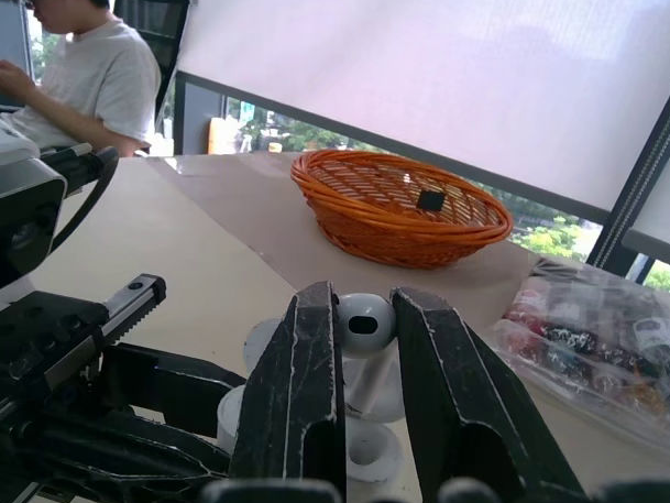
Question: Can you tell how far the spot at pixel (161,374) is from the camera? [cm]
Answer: 14.5 cm.

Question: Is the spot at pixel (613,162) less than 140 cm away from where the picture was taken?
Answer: Yep.

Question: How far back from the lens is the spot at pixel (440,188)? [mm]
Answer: 616 mm.

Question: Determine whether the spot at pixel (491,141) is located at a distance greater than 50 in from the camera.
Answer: Nope.

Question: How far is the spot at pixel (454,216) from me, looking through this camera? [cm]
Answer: 57.5 cm.

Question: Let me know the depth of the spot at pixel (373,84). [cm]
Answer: 96.1 cm.

